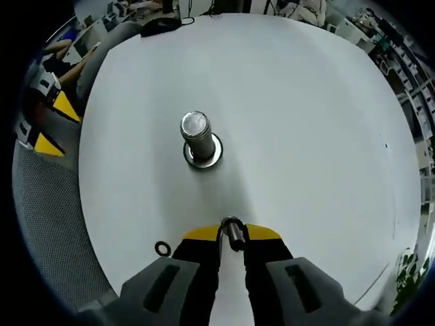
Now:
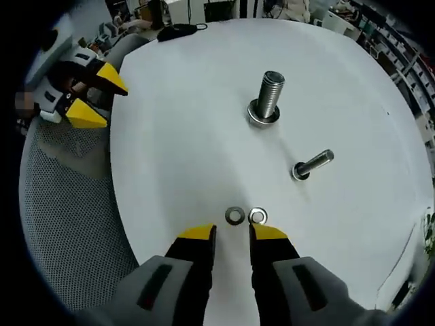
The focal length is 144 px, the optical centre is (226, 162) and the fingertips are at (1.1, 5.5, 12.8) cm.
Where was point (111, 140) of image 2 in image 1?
[83, 146]
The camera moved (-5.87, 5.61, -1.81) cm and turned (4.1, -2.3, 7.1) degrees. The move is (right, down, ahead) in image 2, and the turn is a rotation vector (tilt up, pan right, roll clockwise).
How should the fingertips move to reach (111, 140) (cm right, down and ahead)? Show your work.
Same point in image 1: (83, 146)
Lens distortion: too large to triangulate
Depth ≈ 16.7 cm
Right of the camera ≈ -17.6 cm
Down from the camera ≈ -3.3 cm
Offset = (right, down, depth) − fingertips = (-17.6, -3.3, 16.7) − (1.1, 5.5, 12.8) = (-18.7, -8.8, 3.9) cm
Is that point where the fingertips would close? no
